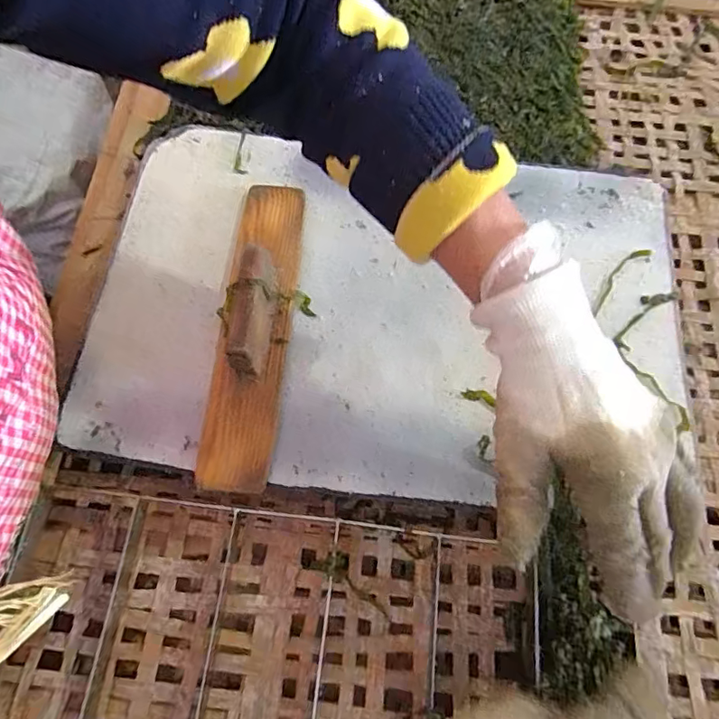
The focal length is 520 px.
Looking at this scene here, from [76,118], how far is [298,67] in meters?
1.106

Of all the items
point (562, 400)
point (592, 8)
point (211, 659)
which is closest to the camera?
point (562, 400)

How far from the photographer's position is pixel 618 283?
382 mm

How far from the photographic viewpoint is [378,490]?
1.083 ft

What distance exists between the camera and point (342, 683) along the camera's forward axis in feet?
0.991

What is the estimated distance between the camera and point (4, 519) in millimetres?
259

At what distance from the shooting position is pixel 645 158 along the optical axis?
451mm

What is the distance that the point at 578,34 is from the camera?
0.506m

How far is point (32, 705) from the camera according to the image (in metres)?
0.298

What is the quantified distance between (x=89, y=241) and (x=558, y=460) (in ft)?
1.237

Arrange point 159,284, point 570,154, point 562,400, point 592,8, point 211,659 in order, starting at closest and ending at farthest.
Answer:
point 562,400, point 211,659, point 159,284, point 570,154, point 592,8

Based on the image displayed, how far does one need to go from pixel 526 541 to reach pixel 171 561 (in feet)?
0.724

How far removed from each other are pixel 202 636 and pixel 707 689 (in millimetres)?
299

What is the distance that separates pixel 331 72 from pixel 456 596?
0.986 feet

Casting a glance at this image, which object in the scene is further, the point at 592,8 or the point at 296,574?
the point at 592,8

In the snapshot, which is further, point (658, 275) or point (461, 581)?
point (658, 275)

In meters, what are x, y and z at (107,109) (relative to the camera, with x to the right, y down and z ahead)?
(-0.539, -0.533, 1.105)

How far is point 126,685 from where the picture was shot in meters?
0.300

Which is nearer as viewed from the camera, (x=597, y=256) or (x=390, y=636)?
(x=390, y=636)

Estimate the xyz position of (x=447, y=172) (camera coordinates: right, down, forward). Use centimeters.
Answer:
(3.9, -8.4, 23.2)

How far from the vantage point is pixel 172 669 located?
0.304 meters

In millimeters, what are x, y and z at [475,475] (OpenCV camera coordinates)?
(75, 75, 335)

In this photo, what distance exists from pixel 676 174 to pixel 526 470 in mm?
352
